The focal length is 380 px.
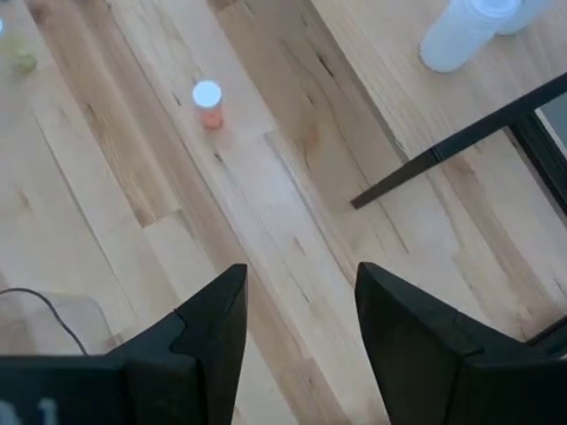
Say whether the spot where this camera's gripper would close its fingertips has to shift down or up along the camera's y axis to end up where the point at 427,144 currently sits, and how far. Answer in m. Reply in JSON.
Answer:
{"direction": "up", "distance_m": 0.065}

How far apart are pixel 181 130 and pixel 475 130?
11.00 inches

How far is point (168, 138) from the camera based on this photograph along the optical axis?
15.63 inches

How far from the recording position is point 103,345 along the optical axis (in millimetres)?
360

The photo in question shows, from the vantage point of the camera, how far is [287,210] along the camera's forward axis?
39.9cm

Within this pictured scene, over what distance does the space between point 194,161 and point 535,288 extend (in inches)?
15.08

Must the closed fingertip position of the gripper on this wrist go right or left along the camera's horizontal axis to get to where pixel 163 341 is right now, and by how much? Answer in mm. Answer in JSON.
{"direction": "left", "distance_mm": 25}

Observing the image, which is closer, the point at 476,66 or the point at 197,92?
the point at 476,66

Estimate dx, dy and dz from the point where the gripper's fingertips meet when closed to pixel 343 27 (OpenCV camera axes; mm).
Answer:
(36, -149, 162)

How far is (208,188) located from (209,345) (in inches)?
13.37

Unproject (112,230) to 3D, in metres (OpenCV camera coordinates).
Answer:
(-0.172, 0.018, 0.377)

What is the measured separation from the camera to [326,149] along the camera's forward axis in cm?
41.3

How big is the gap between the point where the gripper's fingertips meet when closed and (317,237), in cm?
29.0

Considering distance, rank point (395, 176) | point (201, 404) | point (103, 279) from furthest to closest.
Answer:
point (103, 279)
point (395, 176)
point (201, 404)

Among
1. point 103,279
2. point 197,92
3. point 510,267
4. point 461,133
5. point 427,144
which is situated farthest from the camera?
point 510,267

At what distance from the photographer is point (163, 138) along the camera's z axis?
39.7cm

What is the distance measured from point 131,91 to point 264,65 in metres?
0.145

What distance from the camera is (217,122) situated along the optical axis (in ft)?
1.282

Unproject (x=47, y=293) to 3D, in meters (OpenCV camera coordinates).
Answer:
(-0.230, 0.079, 0.362)

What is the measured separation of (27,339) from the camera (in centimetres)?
35.3

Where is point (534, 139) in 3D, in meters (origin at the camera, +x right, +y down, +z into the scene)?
(0.272, -0.079, 0.429)

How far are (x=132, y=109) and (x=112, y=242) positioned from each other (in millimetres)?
141

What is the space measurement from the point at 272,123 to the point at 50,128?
0.759 feet

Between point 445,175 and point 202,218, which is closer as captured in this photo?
point 202,218

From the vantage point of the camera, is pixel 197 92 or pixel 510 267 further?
pixel 510 267

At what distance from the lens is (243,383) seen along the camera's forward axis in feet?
1.212

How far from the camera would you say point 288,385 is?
0.373m
